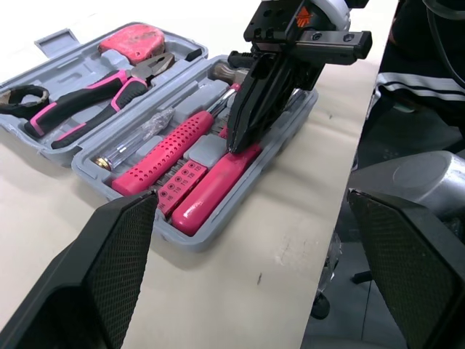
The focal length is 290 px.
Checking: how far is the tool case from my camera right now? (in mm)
286mm

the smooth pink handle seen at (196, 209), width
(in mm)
19mm

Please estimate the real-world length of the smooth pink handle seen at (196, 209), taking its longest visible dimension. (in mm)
68mm

